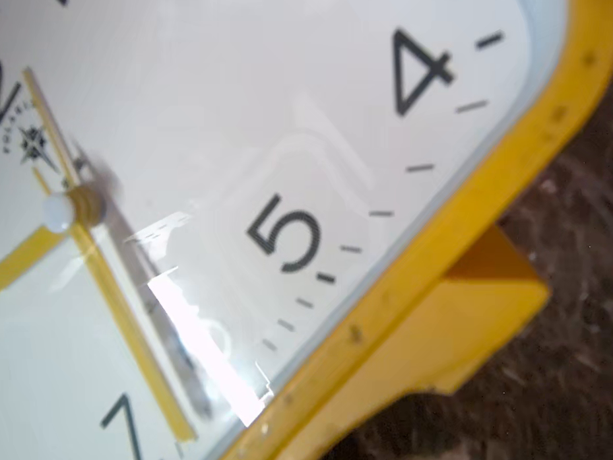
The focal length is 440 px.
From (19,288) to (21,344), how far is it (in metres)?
0.011

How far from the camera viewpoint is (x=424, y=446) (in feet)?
0.311

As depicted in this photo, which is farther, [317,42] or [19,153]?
[19,153]

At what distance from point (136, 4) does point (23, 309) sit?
0.196ft

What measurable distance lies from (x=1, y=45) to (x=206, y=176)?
4.8 centimetres

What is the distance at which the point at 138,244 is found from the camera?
7.9 centimetres

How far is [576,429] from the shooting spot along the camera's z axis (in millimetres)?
85

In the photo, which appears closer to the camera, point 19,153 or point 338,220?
point 338,220

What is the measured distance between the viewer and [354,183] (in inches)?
2.42

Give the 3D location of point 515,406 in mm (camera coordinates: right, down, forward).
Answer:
(41, 32, 88)

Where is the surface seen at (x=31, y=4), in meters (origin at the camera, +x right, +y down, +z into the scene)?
(-0.049, -0.038, 0.079)

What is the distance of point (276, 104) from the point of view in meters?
0.066

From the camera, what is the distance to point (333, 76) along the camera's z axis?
0.200 ft

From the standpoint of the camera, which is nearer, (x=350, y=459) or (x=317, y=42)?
(x=317, y=42)

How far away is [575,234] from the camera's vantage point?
8.1 centimetres

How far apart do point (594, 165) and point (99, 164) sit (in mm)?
89

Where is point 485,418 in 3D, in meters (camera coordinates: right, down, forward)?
(0.036, 0.035, 0.090)

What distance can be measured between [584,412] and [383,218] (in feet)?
0.192

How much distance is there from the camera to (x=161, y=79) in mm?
73

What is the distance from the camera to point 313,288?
6.6 cm
